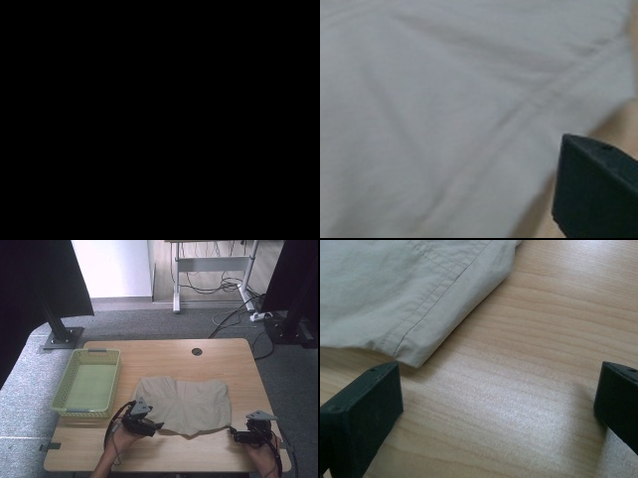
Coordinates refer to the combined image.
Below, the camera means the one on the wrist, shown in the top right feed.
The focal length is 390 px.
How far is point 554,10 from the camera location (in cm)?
25.0

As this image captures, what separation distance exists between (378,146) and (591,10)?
15.9 cm

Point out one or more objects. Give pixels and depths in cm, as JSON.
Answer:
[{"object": "fabric", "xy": [353, 80], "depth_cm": 19.1}]

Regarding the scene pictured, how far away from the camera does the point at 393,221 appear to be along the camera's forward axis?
15.6cm

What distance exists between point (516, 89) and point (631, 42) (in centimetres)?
8.6

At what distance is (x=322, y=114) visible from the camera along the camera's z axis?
0.578 feet

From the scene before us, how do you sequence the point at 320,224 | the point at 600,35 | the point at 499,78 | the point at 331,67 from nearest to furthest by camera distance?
the point at 320,224, the point at 331,67, the point at 499,78, the point at 600,35

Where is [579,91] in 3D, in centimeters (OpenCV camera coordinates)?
(5.0, -1.4, 22.2)

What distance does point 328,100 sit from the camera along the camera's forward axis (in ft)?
0.59

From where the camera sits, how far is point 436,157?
6.99 inches

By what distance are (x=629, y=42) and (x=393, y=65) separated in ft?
0.45

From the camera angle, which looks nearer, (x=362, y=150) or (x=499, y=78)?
(x=362, y=150)

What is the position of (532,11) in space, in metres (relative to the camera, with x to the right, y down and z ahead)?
(0.029, -0.063, 0.245)

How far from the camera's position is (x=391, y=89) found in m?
0.19

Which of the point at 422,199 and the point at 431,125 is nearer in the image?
the point at 422,199

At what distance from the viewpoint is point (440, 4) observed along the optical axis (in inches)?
9.20

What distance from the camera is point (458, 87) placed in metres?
0.20

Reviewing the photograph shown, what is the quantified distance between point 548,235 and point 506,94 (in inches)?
2.82
